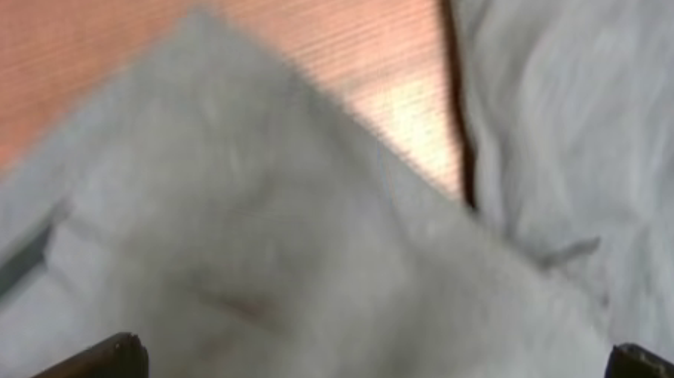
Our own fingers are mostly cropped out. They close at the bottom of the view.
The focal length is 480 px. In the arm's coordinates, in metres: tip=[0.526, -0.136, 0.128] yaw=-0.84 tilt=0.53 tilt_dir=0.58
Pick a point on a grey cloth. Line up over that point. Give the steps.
Grey cloth: at (655, 33)
Spot straight below the gripper: (351, 282)
Gap right in the picture ≈ 0.154 m
Gap up in the picture ≈ 0.128 m
Picture right, in the arm's axes = (cos(yaw), sin(yaw)) = (cos(-0.84), sin(-0.84)) = (0.667, -0.745)
Picture up, in the arm's axes = (-sin(yaw), cos(yaw)) = (0.745, 0.667)
Move = gap right · picture right + gap up · picture up = 0.154 · (0.667, -0.745) + 0.128 · (0.745, 0.667) = (0.198, -0.029) m
Target = tip + move = (0.526, -0.136) + (0.198, -0.029) = (0.724, -0.165) m
Distance to move = √(0.198² + (-0.029)²) = 0.200 m
Lined up to begin with (within 0.02 m)? 0.200 ≥ 0.02, so no
